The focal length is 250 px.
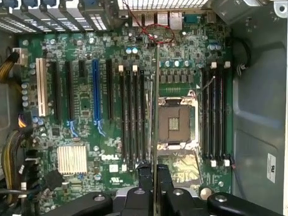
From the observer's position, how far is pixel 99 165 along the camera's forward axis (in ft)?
1.260

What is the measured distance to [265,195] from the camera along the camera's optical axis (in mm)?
294

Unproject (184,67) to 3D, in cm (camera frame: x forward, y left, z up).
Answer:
(37.3, -6.2, 6.0)

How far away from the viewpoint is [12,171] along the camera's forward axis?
29.8 cm

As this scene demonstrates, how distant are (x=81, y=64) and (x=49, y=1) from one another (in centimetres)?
12.8

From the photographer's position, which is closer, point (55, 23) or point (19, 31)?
point (55, 23)

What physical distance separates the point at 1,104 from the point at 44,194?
15.5 centimetres

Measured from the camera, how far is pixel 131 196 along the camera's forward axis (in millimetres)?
108

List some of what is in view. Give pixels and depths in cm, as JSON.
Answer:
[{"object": "socket", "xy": [174, 123], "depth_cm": 38.0}]

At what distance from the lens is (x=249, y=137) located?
1.095ft

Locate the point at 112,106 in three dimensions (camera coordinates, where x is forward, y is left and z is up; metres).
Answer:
(0.372, 0.047, 0.002)

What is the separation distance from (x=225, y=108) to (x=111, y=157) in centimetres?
19.1

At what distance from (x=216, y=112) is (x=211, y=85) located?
0.140ft

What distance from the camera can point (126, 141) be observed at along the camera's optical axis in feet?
1.243

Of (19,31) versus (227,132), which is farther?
(227,132)

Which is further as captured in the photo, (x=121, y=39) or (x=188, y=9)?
(x=121, y=39)

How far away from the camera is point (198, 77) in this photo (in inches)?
14.81

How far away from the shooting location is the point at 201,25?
1.209 ft
